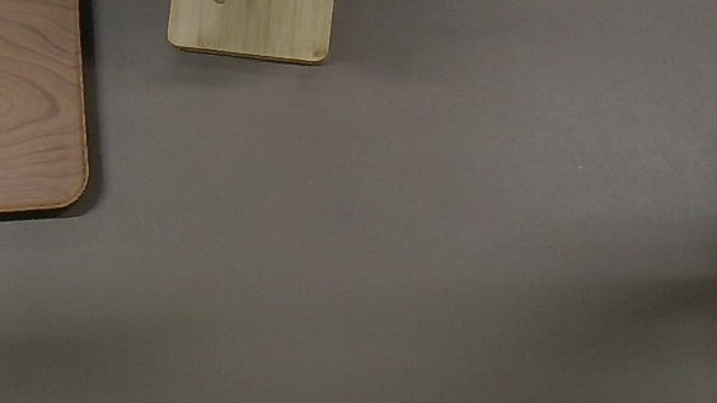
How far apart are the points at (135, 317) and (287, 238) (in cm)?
16.8
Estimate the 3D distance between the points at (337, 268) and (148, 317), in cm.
19.1
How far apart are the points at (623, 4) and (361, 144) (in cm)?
30.3
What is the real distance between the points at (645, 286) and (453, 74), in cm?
28.3
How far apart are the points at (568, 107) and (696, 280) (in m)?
0.211
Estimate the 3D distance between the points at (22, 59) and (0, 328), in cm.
26.7
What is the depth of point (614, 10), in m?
0.879
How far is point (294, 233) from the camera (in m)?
0.853
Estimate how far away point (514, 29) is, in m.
0.877
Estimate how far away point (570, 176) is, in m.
0.859
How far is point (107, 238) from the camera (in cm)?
85.2
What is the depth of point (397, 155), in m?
0.861
